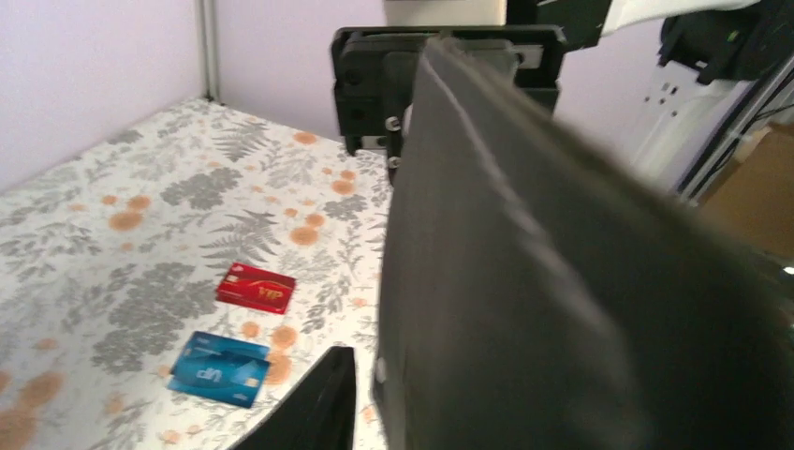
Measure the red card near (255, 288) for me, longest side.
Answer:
Roughly 8.7 centimetres.
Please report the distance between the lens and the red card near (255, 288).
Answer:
Depth: 50.6 centimetres.
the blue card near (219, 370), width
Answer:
9.0 centimetres, roughly.
